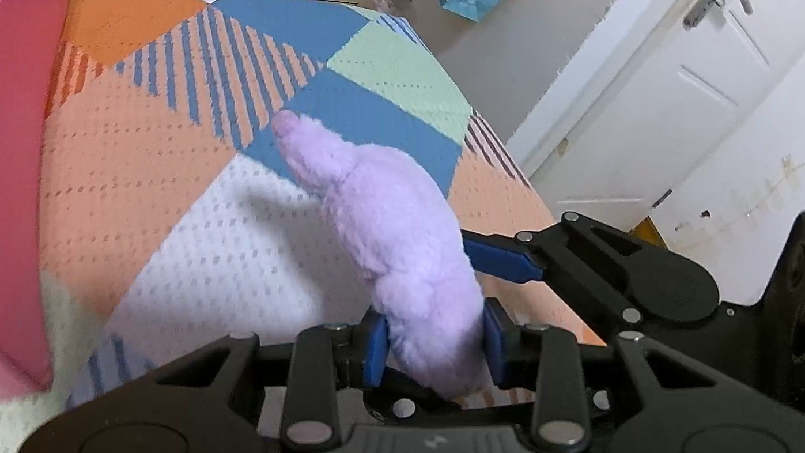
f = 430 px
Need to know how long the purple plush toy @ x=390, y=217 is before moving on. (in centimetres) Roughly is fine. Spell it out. Nine centimetres.
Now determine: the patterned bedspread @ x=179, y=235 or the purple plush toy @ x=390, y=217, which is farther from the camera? The patterned bedspread.
